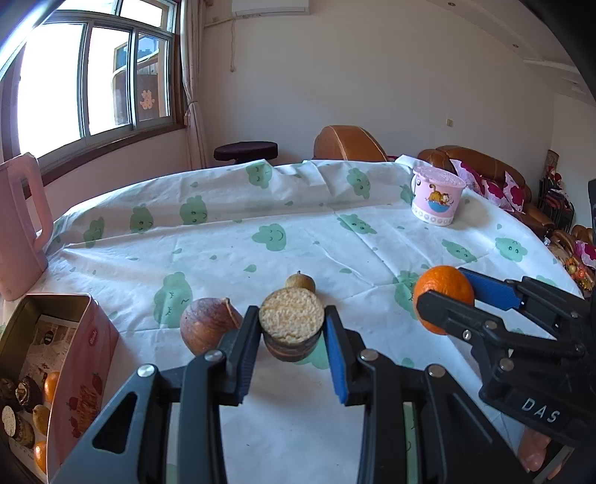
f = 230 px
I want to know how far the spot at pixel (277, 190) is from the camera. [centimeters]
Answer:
35.2
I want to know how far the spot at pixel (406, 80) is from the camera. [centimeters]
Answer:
169.0
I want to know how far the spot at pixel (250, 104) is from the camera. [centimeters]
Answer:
198.7
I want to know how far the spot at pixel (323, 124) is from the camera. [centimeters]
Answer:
210.4
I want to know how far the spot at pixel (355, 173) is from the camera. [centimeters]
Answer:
39.2
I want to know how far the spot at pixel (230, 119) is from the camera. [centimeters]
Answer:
207.0
